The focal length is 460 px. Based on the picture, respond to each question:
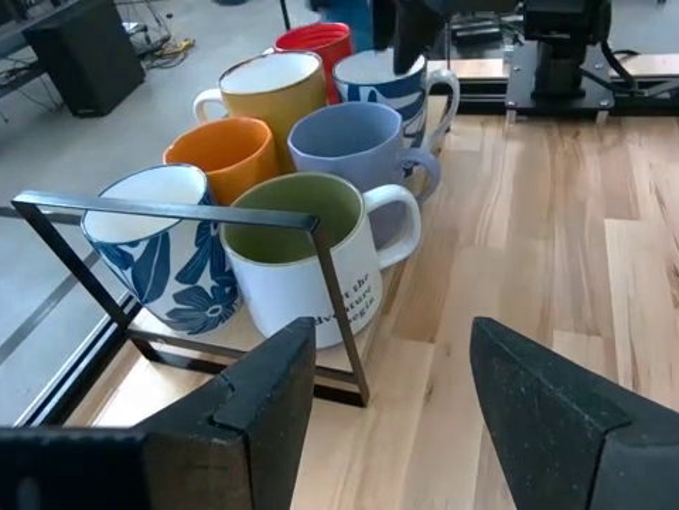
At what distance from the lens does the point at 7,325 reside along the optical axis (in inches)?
68.81

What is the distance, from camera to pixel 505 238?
43.5 centimetres

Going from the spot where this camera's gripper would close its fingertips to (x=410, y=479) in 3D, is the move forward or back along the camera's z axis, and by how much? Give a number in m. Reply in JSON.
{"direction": "forward", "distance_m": 0.183}

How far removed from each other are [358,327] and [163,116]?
3.05 metres

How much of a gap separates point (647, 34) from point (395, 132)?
260.2 cm

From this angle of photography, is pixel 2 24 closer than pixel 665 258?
No

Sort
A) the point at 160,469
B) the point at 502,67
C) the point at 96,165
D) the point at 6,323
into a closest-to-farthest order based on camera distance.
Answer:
the point at 160,469, the point at 502,67, the point at 6,323, the point at 96,165

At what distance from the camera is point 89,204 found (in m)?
0.26

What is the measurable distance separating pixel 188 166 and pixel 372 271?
149mm

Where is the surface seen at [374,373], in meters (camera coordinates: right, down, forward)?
(0.027, 0.092, 0.355)

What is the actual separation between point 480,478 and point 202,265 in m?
0.23

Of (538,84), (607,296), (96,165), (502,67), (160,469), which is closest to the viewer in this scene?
(160,469)

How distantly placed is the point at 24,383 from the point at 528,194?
168.1 centimetres

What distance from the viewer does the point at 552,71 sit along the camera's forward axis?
0.56m

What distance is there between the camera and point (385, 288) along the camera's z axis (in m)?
0.36

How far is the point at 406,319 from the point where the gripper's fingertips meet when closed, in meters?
0.28

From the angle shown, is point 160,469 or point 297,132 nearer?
point 160,469

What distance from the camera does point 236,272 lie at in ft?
0.96

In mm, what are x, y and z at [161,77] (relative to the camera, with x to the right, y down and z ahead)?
(-1341, -1346, 3525)

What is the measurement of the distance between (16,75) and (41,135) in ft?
2.03

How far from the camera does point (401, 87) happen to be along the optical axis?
381 mm

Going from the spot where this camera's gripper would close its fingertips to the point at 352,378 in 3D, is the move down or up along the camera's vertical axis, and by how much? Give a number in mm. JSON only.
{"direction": "down", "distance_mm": 65}

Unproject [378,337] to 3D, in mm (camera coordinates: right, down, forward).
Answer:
(33, 68, 378)

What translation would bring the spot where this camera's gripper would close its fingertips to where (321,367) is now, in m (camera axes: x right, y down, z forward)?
(-0.026, 0.057, 0.206)

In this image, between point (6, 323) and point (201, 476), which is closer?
point (201, 476)

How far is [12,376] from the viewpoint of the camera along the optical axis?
155.2cm

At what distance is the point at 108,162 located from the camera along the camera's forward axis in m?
2.63
